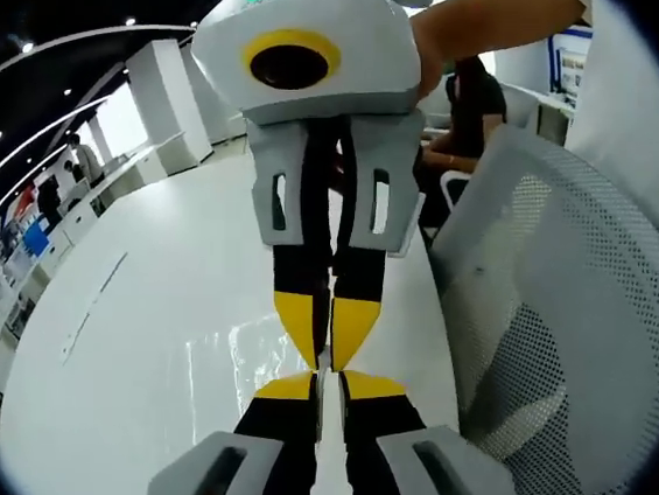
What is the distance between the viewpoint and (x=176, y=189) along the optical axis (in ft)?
2.07

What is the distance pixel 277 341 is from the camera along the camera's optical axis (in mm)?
219

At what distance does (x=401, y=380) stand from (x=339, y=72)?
0.20m

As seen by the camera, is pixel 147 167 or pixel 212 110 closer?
pixel 147 167

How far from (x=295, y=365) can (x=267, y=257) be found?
15.7 centimetres

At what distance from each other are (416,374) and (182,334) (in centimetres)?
25.2

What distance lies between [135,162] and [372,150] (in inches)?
128.89

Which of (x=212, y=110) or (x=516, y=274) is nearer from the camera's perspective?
(x=516, y=274)

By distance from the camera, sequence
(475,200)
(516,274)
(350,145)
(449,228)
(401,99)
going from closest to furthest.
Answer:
(401,99)
(350,145)
(516,274)
(475,200)
(449,228)

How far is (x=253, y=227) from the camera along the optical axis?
37.5cm

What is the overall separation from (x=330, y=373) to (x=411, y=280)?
4.89 inches

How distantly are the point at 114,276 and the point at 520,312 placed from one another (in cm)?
62.3

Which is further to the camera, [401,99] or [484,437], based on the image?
[484,437]

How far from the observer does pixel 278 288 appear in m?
0.12

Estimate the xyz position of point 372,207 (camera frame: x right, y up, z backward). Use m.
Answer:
(0.019, 0.017, -0.105)

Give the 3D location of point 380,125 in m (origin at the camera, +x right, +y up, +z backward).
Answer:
(0.022, 0.053, -0.096)

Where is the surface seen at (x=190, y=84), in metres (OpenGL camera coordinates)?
(-2.480, 3.001, -3.231)

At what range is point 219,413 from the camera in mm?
166

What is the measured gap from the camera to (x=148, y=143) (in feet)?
10.64

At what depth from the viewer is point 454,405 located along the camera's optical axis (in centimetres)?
14.4

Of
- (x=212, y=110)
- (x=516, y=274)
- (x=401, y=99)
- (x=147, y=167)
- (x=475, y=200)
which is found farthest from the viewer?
(x=212, y=110)

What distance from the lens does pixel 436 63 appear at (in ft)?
0.34

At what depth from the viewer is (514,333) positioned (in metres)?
0.14
